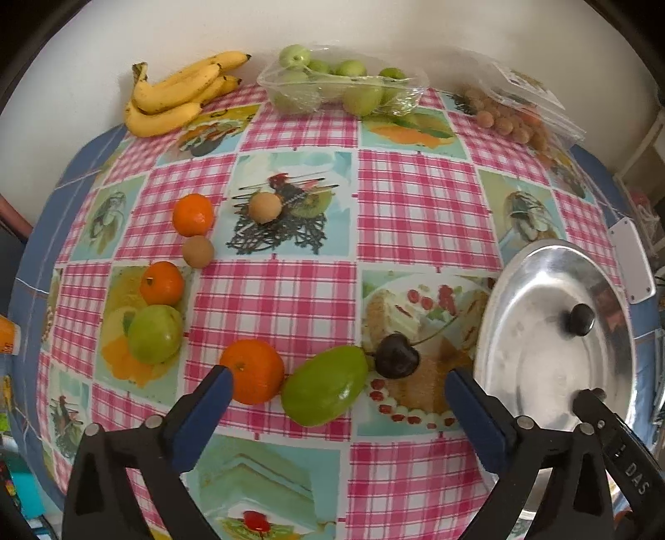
In terms of depth, which comes first from the camera: the green fruit at (326, 386) or the plate at (532, 374)? Answer in a sentence.
Of the green fruit at (326, 386) and the plate at (532, 374), the lower depth value goes to the green fruit.
What is the distance between the camera and the dark cherry at (397, 355)? Answer in cm. Answer in a sentence.
From the viewpoint of this photo, the dark cherry at (397, 355) is 14.4 cm away.
What is the distance between the camera and the orange at (254, 376)? Answer in cm. Answer in a sentence.
Relative to the camera, the orange at (254, 376) sits at a depth of 12.8 cm.
depth from camera for the green apple at (155, 335)
Answer in cm. Answer in a sentence.
The distance from the camera to the green apple at (155, 335) is 13.7 cm.
How far away from the viewer does the spot at pixel (213, 438) sit? Answer in cm. Answer in a sentence.
Relative to the camera, the spot at pixel (213, 438) sits at a depth of 14.2 cm.
Estimate depth: the spot at pixel (161, 182). Answer in cm. Answer in a sentence.
The photo places the spot at pixel (161, 182) at a depth of 21.9 cm.
